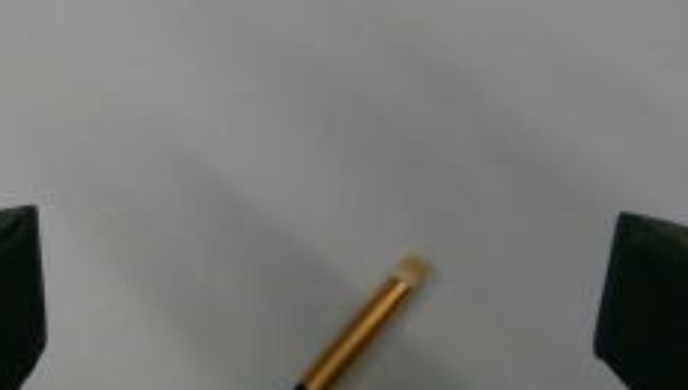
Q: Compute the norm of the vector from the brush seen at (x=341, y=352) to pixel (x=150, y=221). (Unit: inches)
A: About 2.5 inches.
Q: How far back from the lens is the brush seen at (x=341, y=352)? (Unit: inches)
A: About 6.6 inches.
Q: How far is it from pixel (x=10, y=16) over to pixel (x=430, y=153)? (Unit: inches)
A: About 5.4 inches.
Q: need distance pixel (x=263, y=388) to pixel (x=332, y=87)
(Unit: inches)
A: About 3.4 inches.
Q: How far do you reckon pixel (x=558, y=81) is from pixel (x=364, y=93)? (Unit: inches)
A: About 2.1 inches.
